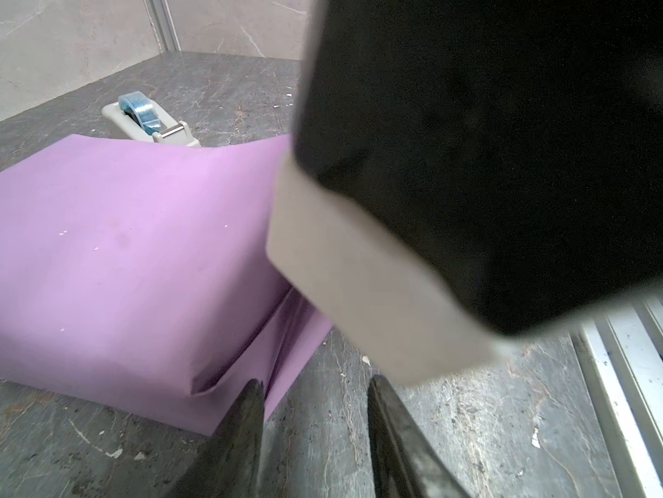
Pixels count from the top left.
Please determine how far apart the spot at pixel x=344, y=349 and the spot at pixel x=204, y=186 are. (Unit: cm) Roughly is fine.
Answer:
12 cm
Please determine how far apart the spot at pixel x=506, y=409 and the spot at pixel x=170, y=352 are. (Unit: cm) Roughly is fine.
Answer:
17 cm
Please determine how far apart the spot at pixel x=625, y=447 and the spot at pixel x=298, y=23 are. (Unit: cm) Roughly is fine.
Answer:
74 cm
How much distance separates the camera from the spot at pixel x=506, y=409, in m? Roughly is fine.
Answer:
0.16 m
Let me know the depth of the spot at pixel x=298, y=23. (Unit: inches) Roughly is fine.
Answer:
23 in
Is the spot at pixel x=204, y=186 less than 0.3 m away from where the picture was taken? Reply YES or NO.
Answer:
YES
